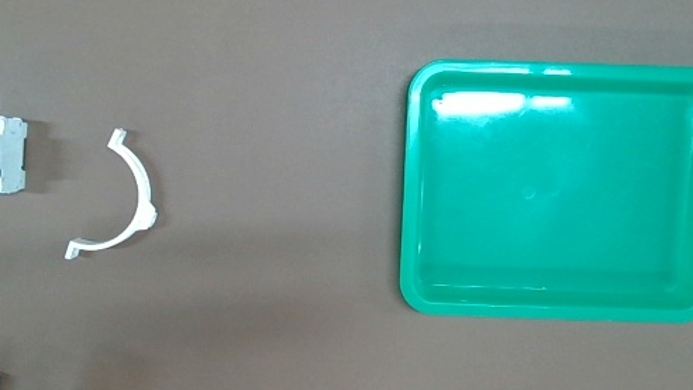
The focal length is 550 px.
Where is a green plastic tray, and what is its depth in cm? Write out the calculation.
Position in the image: (568, 183)
Edge pixels: (564, 317), (573, 65)
Size in pixels = √((573 − 564)² + (317 − 65)²) = 252 px
Physical size ≈ 26.1 cm
Depth = focal length × physical size ÷ size in pixels = 550 × 26.1 ÷ 252 = 57.0 cm
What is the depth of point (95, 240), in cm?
60.3
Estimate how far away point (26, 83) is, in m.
0.58
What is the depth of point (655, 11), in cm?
55.9
